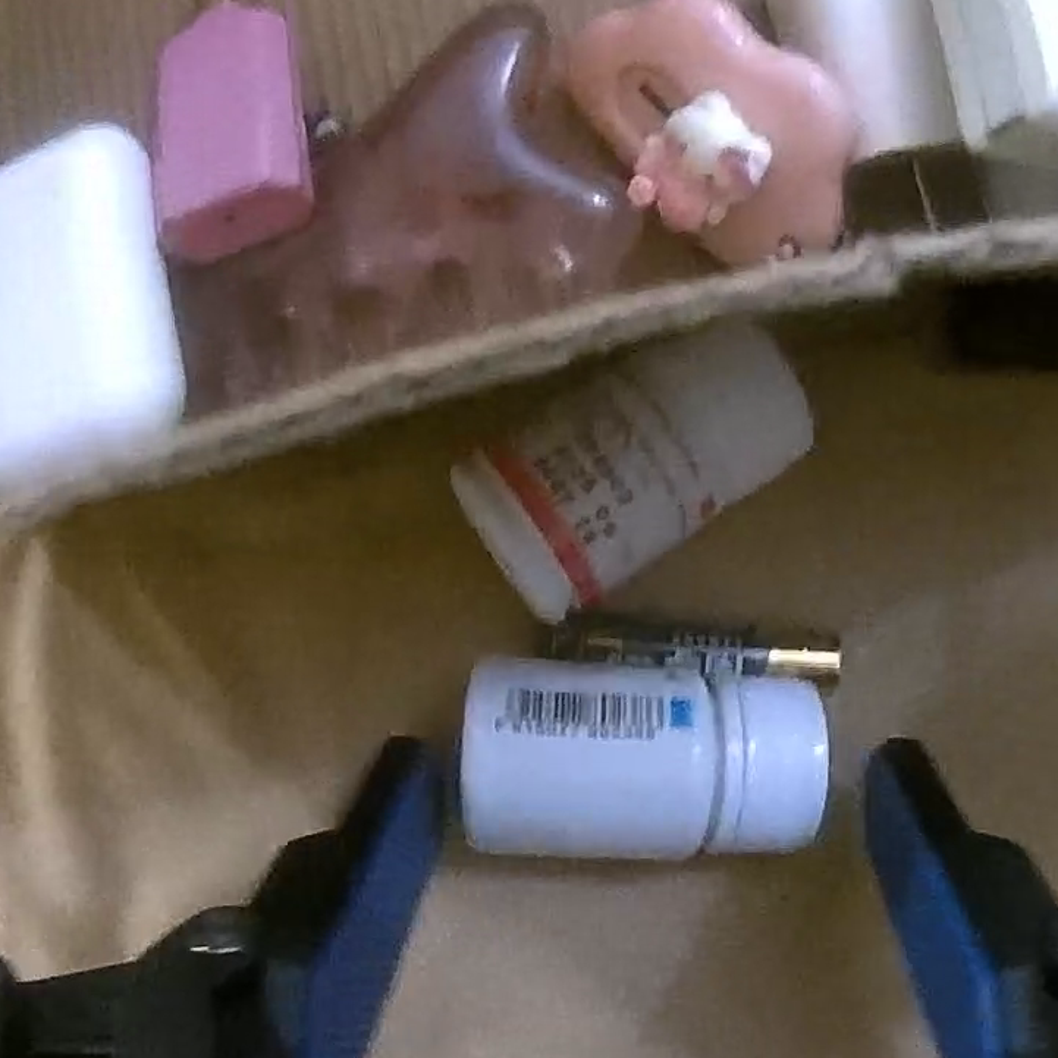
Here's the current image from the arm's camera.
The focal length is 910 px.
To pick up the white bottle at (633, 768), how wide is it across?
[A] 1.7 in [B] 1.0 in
[B] 1.0 in
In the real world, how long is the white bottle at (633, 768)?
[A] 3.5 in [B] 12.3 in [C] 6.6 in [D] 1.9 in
[D] 1.9 in
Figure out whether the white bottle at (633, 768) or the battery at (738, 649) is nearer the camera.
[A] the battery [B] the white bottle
[B] the white bottle
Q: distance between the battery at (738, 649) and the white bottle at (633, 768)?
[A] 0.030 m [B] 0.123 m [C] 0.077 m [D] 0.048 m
[A] 0.030 m
